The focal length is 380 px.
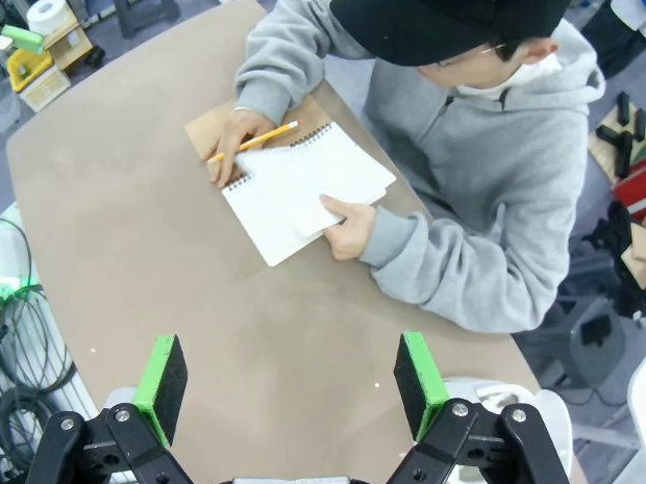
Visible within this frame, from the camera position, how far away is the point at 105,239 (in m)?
0.53

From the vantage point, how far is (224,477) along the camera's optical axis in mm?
454

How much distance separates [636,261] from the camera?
1014 mm

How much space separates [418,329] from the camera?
524 millimetres

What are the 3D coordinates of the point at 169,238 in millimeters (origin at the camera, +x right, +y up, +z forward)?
(-230, 6, 536)

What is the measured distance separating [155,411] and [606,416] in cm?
212.1

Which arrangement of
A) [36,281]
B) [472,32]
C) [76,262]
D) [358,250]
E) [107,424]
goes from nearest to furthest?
[107,424], [472,32], [358,250], [76,262], [36,281]

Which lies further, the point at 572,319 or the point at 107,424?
the point at 572,319

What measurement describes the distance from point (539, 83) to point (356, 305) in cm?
39.2

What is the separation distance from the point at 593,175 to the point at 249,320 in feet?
6.40

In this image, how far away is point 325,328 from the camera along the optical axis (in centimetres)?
51.8

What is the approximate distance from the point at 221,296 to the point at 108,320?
184mm

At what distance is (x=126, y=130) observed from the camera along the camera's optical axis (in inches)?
22.75

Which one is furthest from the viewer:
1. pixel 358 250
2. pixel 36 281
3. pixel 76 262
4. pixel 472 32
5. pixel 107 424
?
pixel 36 281

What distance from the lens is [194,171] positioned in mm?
564

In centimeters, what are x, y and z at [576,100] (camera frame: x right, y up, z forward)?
(32.8, 18.6, 39.0)

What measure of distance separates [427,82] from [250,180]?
0.31m

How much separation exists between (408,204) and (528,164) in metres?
0.19

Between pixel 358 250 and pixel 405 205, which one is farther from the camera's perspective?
pixel 405 205

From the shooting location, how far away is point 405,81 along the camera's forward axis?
0.56 m

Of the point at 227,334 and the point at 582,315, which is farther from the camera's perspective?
the point at 582,315

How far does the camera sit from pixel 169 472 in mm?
71

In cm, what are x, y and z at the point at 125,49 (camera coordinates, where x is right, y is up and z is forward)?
(-102.5, 101.0, 161.0)
